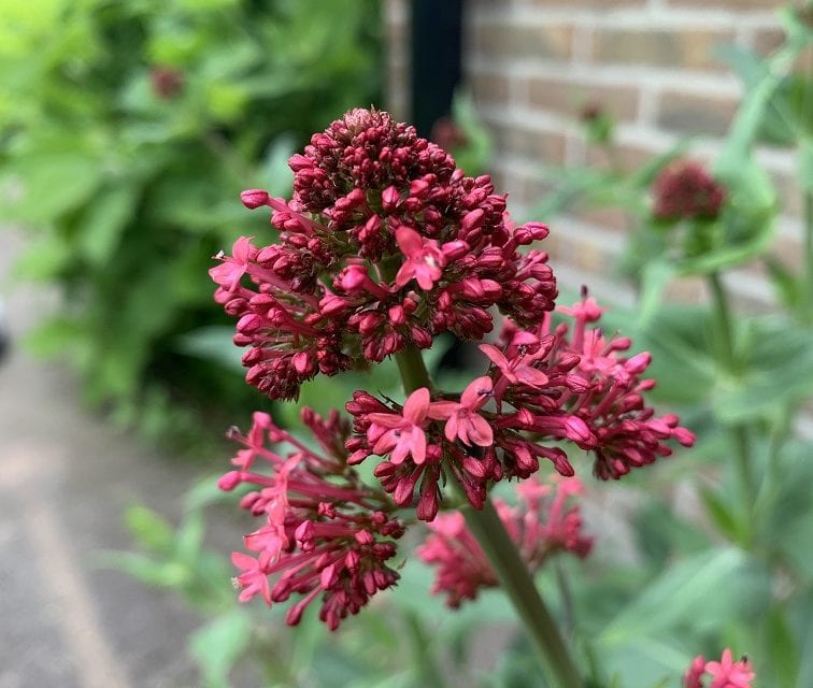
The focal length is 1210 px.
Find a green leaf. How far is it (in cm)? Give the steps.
Position in the image: (690, 597)
Edges: (600, 633), (761, 569)
Size in pixels = sqrt((761 - 600)^2 + (633 - 569)^2) = 173 px
Physical size ≈ 4.0 cm
Depth = focal length * physical size / size in pixels = 1210 * 4.0 / 173 = 28.0 cm
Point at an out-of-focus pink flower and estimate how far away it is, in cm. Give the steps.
Position in the image: (524, 528)
Edges: (425, 562), (578, 506)
Size in pixels = sqrt((578 - 425)^2 + (562 - 506)^2) = 163 px
Physical size ≈ 3.2 cm
Depth = focal length * physical size / size in pixels = 1210 * 3.2 / 163 = 23.8 cm
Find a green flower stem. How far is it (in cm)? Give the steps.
Position in the image: (739, 427)
Edges: (715, 272), (750, 543)
Size in pixels = sqrt((750 - 715)^2 + (543 - 272)^2) = 273 px
Physical size ≈ 6.6 cm
Depth = focal length * physical size / size in pixels = 1210 * 6.6 / 273 = 29.3 cm
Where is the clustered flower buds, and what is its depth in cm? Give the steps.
Position in the image: (395, 299)
Edges: (365, 110), (455, 604)
Size in pixels = sqrt((455 - 365)^2 + (604 - 110)^2) = 502 px
Physical size ≈ 8.0 cm
Depth = focal length * physical size / size in pixels = 1210 * 8.0 / 502 = 19.3 cm
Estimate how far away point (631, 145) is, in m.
0.43
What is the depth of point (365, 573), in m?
0.20
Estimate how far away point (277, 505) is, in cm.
19.4
